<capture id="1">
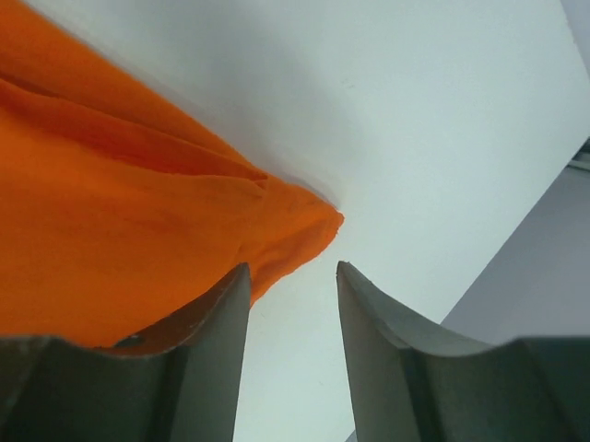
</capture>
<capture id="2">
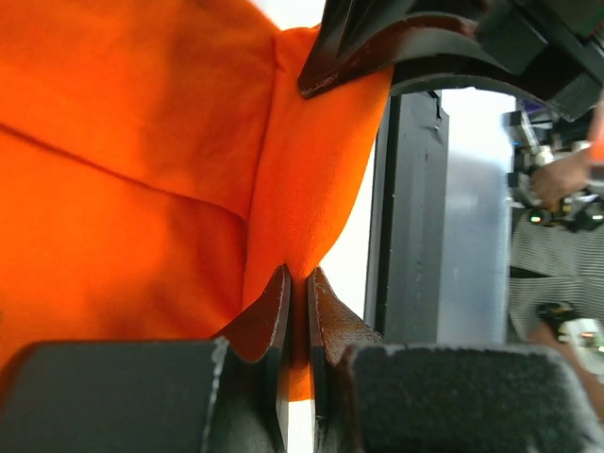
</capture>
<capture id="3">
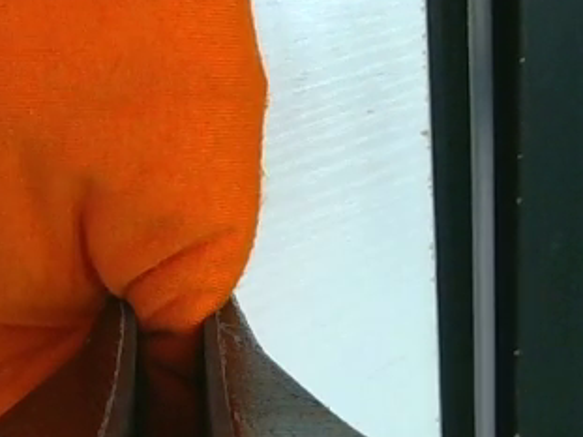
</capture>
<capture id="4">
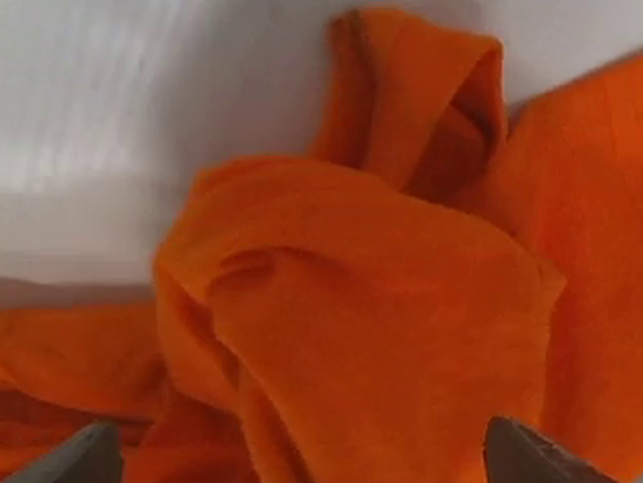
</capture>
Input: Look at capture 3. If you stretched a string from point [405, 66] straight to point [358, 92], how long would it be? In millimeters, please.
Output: Roughly 18mm.
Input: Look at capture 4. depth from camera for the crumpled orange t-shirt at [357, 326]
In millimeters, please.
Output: It's 172mm away.
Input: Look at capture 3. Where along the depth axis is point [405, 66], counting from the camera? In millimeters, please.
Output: Roughly 217mm from the viewpoint.
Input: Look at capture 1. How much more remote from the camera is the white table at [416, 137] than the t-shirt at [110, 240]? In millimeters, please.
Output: My estimate is 63mm.
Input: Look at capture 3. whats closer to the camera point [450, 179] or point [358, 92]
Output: That's point [358, 92].
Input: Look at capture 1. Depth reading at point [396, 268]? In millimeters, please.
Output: Depth: 267mm.
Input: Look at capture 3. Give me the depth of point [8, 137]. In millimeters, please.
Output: It's roughly 114mm from the lens.
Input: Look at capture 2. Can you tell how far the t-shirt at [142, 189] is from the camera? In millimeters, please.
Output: Around 155mm.
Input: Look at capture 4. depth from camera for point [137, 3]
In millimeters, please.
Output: About 183mm.
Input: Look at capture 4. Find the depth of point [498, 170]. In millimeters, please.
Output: 209mm.
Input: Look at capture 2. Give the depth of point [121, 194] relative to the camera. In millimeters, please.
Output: The camera is 150mm from point [121, 194].
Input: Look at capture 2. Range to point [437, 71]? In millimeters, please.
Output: Around 149mm.
